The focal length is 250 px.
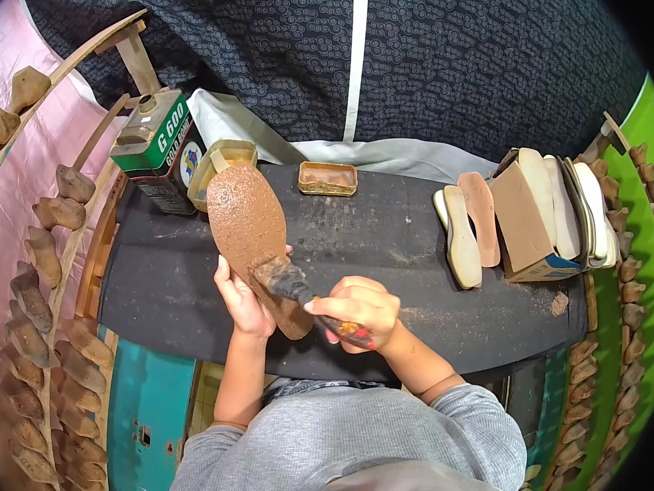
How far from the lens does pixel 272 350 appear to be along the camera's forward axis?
43.3cm

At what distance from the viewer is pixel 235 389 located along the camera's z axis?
11.66 inches

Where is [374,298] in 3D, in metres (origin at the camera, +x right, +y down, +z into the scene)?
(0.043, 0.047, 0.218)

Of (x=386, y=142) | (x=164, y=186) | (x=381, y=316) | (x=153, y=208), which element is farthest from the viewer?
(x=386, y=142)

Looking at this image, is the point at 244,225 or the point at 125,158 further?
the point at 125,158

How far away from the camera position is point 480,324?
0.47 metres

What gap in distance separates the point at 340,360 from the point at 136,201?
62.9cm

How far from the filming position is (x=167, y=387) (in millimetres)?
575

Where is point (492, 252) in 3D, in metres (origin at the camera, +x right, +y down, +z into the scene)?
(0.415, 0.016, 0.531)

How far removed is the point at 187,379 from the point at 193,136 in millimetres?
673

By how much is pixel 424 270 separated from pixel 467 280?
0.10 meters

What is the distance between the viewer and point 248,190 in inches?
10.74

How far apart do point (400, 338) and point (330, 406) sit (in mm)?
117

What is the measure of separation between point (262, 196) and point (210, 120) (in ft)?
1.76

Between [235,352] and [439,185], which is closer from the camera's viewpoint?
[235,352]

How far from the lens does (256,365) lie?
0.994ft

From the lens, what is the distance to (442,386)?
313mm

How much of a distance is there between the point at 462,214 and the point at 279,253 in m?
0.46

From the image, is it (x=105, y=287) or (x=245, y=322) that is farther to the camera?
(x=105, y=287)

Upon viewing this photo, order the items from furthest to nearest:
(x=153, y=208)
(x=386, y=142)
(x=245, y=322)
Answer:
(x=386, y=142) → (x=153, y=208) → (x=245, y=322)

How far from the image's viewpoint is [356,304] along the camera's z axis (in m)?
0.21

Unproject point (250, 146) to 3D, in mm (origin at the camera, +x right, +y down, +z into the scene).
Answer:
(-173, -231, 533)

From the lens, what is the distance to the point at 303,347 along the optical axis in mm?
437
